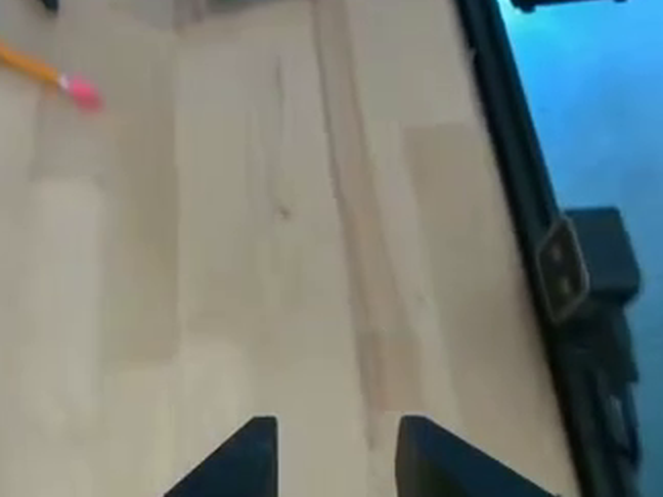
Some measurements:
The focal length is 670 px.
how much to nudge the hand left or right for the orange pencil at <72, 84>
Roughly is fine. Reply in plain English.
Measured sideways from the fingers, the position of the orange pencil at <72, 84> is 148 mm left.
Is the orange pencil at <72, 84> beyond where the jaws end up after a 600 mm advance along their pointing direction? Answer yes or no.
No.
up or down in the cam view to aim at the orange pencil at <72, 84>
Reply in plain English.
In the wrist camera image, pointing straight at the orange pencil at <72, 84> requires the gripper to move up.
